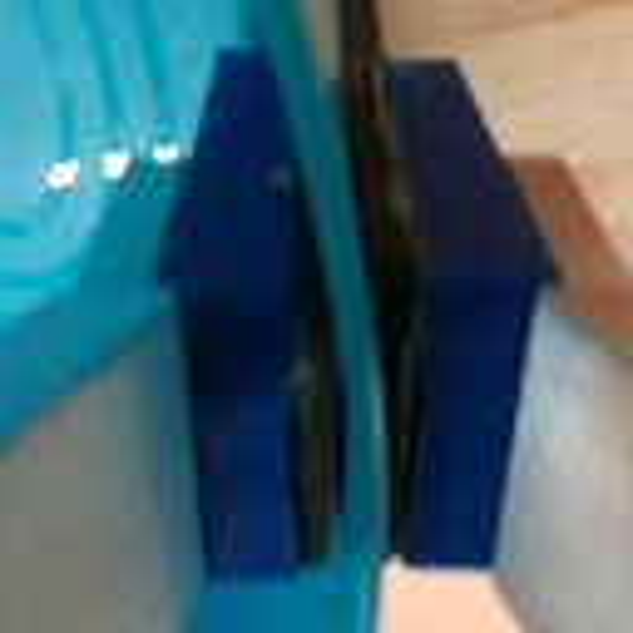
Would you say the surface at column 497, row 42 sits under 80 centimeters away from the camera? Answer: yes
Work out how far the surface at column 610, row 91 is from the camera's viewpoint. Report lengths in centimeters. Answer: 35.9 centimeters or so.
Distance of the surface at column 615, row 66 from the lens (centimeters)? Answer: About 35.2 centimeters from the camera.
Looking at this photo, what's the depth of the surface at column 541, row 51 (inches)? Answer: 13.9 inches, roughly.
